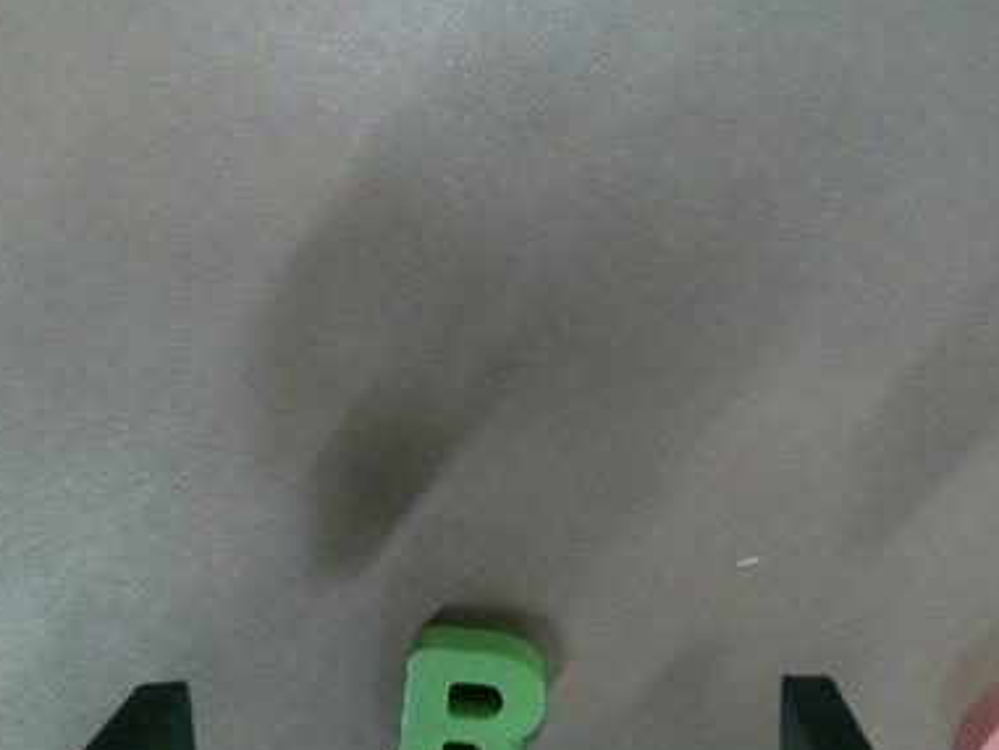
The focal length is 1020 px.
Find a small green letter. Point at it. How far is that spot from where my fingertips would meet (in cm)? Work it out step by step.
Where the fingertips would meet: at (487, 698), depth ~ 16.4 cm
Small green letter: at (475, 698), depth ~ 18.6 cm
Ahead = object depth - fingertip depth = 18.6 - 16.4 = 2.2 cm
Right of the fingertips ~ -0.4 cm
Down from the fingertips ~ 0.8 cm
Straight-line distance = sqrt(ahead**2 + right**2 + down**2) = sqrt(2.2**2 + (-0.4)**2 + 0.8**2) = 2.4 cm
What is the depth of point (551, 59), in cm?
16.2
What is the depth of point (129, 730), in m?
0.131
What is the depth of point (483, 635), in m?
0.184
